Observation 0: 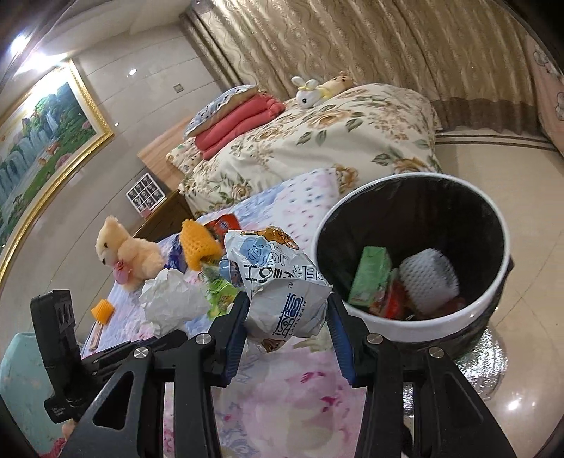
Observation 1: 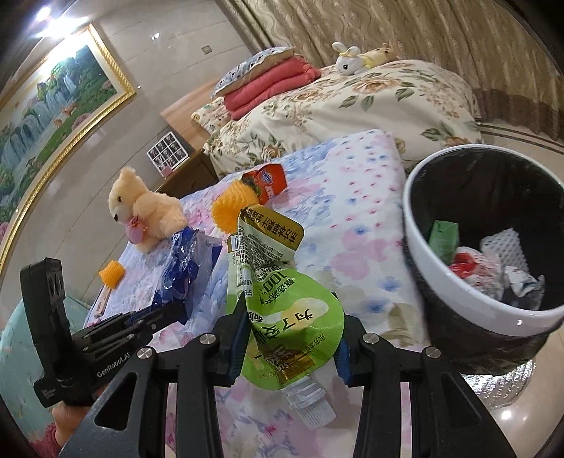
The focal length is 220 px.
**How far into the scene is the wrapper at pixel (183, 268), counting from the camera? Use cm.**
18.4

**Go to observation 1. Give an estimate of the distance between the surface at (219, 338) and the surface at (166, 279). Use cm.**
13.4

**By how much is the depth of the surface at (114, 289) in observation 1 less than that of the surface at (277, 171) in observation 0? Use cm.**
39.1

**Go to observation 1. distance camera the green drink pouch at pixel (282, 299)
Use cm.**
10.4

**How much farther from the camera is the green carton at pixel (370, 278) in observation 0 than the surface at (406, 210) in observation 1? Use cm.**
11.7

